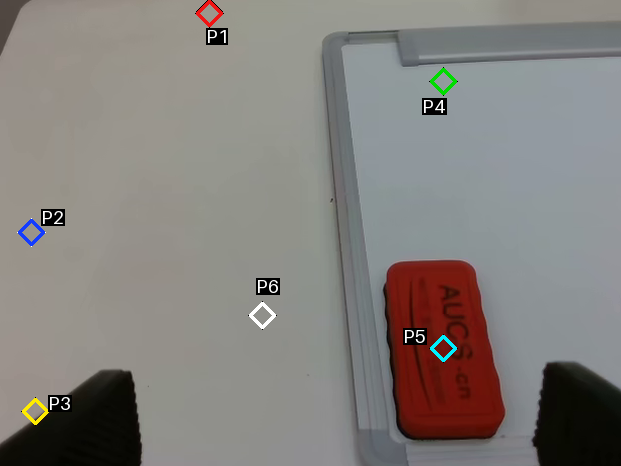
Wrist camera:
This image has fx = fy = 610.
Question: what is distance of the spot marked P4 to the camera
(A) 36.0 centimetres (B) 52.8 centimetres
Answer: B

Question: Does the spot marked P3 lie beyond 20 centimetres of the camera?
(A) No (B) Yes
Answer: B

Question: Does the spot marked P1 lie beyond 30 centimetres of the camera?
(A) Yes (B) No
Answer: A

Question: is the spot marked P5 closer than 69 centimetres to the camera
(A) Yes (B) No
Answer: A

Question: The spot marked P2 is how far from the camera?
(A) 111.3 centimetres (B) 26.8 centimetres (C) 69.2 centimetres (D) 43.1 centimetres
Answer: D

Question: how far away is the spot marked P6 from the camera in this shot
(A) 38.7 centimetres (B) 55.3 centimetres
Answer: A

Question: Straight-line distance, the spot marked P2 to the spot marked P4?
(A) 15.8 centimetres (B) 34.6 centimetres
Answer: B

